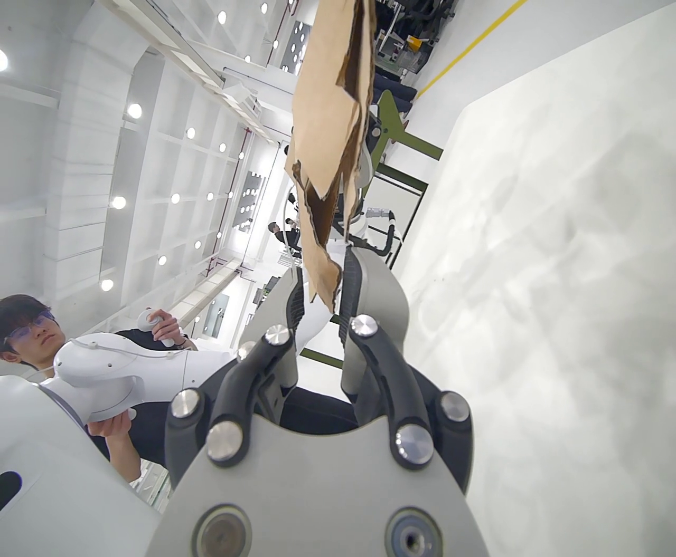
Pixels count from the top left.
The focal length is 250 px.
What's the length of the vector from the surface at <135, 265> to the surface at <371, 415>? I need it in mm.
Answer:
~5596 millimetres.
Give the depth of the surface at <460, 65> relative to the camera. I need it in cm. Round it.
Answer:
~225 centimetres.
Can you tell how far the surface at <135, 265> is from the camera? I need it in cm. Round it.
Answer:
~448 centimetres.
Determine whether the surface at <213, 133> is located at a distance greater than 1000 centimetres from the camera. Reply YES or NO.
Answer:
NO.
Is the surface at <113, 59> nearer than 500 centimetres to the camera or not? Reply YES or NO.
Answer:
YES.
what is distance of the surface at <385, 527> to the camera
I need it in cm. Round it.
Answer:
~5 centimetres.
